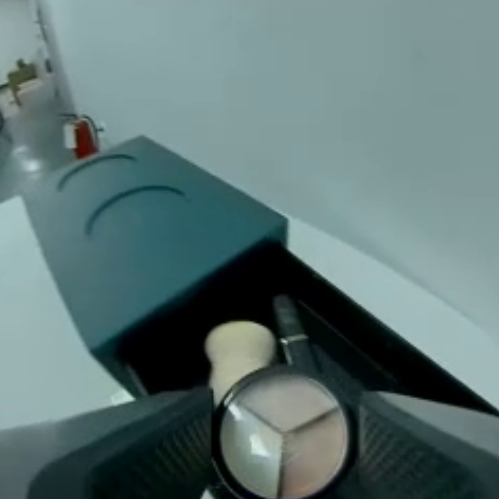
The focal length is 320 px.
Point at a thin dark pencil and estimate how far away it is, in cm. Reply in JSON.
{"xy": [294, 324], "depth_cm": 20.8}
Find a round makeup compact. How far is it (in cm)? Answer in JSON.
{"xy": [284, 447], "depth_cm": 9.3}
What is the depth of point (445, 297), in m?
0.239
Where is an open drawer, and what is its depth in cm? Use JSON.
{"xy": [335, 337], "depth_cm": 21.6}
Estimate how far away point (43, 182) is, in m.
0.276
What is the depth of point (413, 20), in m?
0.167
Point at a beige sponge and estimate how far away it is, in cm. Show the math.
Position in the image: (235, 343)
Endpoints: (209, 370), (266, 328)
Apparent size = √((266 - 209)² + (370 - 328)²) = 71 px
Actual size ≈ 4.1 cm
Distance = focal length · actual size / apparent size = 320 · 4.1 / 71 = 18.5 cm
